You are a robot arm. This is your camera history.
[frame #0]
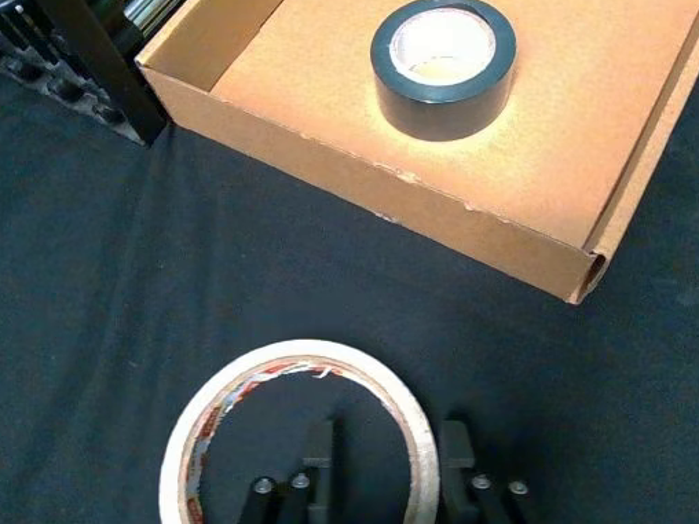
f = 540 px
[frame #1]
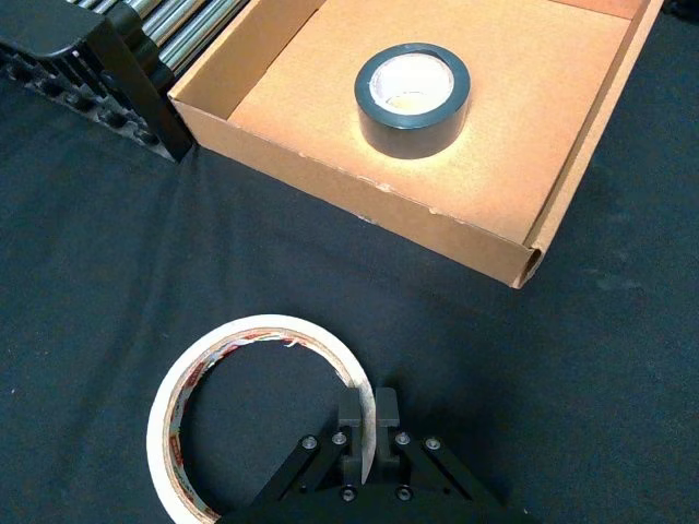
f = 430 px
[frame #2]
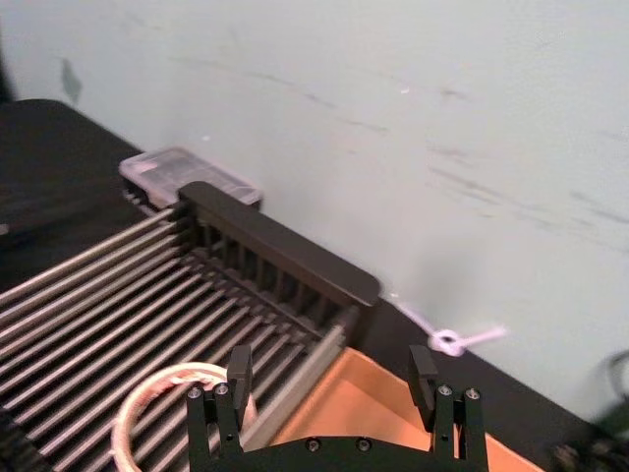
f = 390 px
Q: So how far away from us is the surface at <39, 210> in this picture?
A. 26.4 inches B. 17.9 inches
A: B
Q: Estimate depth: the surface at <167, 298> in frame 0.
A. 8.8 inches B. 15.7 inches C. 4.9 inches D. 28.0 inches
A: A
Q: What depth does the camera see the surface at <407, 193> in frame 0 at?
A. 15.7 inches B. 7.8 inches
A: B
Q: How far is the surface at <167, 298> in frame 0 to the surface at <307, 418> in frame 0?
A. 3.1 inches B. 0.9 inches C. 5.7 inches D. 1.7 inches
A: A
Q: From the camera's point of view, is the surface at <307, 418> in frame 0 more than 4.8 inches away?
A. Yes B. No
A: A
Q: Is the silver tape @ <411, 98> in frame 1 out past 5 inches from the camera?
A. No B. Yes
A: B
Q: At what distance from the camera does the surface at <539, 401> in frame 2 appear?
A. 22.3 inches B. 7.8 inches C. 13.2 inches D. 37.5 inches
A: C
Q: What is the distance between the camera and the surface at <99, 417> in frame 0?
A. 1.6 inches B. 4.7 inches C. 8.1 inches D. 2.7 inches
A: C
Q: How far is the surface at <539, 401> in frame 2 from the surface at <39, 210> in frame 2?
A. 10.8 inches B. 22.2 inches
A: B
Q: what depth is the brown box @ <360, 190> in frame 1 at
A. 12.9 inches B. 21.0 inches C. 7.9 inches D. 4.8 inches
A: C
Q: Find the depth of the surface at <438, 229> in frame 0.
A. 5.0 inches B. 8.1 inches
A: B
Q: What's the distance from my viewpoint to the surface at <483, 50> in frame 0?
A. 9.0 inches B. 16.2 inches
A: A
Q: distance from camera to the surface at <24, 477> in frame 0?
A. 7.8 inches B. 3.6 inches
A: A
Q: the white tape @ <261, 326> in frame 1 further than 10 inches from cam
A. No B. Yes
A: A
